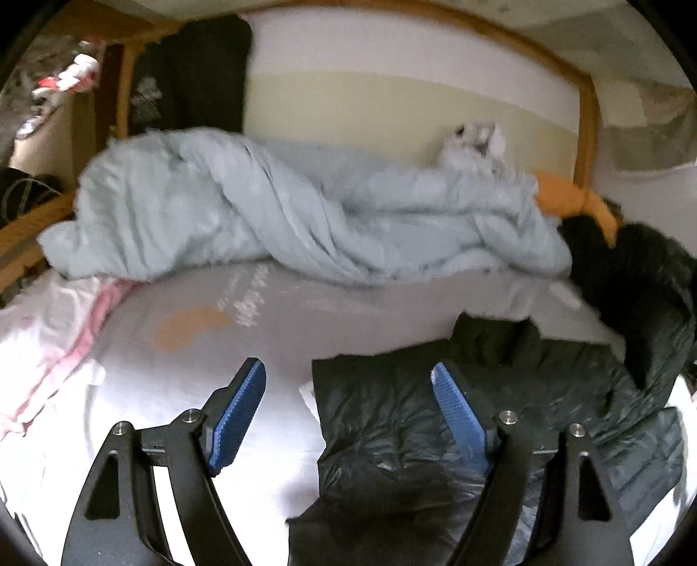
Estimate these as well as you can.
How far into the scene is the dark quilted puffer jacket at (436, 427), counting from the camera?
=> 26.3 centimeters or so.
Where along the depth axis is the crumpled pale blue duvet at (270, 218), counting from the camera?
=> About 50.7 centimeters.
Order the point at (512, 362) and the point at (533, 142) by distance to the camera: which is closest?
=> Should be the point at (512, 362).
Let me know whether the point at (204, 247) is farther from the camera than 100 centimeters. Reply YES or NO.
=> NO
